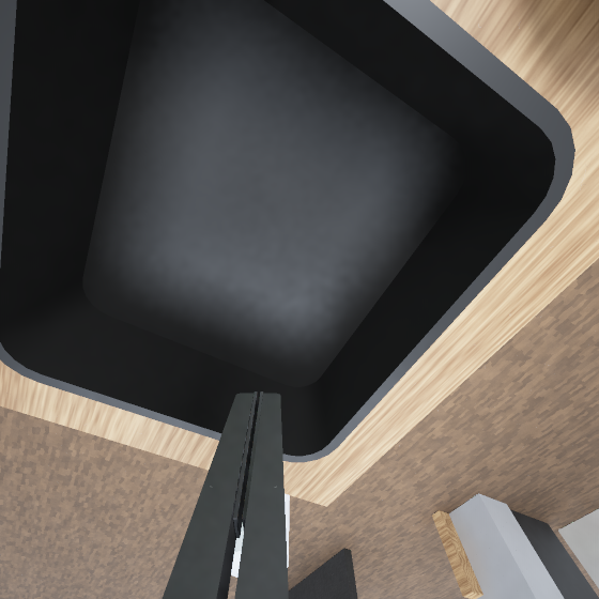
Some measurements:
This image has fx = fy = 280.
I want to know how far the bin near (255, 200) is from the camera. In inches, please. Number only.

7.2

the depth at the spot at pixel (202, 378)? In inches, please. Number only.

8.5

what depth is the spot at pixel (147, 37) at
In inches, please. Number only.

5.7

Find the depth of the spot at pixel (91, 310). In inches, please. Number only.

8.4

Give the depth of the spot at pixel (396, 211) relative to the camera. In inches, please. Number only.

7.4

